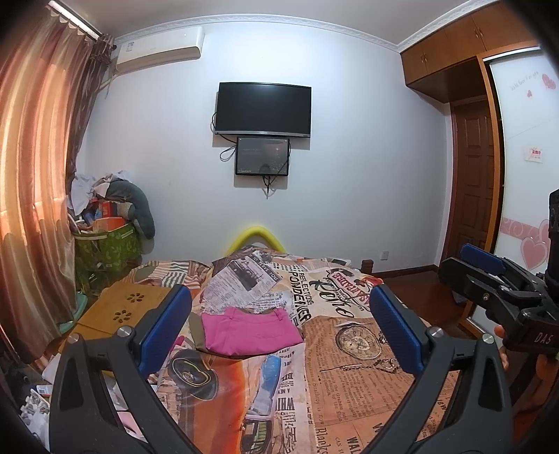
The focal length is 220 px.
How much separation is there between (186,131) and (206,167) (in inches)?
13.46

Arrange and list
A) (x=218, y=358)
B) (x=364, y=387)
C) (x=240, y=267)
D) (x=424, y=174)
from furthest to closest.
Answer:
(x=424, y=174), (x=240, y=267), (x=218, y=358), (x=364, y=387)

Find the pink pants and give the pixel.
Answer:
(251, 330)

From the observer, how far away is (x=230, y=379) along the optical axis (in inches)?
14.88

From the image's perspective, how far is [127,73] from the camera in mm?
1221

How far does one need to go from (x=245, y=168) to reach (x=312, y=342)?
1299 mm

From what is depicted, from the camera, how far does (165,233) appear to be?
1595mm

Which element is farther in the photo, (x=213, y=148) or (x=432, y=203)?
(x=432, y=203)

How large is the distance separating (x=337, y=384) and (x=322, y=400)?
0.169ft

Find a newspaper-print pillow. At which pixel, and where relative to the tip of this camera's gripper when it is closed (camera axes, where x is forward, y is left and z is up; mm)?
(241, 283), offset (685, 151, -195)

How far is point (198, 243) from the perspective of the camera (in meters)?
1.656

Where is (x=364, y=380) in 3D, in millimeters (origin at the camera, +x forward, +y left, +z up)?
(318, -169, -309)

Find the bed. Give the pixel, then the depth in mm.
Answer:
(349,367), 371 mm

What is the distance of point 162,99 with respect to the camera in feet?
4.455

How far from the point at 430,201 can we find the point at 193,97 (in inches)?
98.22

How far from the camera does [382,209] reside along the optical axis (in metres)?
1.821

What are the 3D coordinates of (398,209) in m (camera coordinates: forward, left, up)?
(1.848, -1.145, 0.152)

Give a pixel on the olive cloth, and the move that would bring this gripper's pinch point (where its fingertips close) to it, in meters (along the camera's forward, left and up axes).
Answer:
[196, 327], offset (0.396, 0.237, -0.255)

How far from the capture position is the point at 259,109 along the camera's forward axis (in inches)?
56.03

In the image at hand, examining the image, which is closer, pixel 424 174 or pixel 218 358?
pixel 218 358

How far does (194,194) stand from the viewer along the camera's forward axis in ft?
5.159
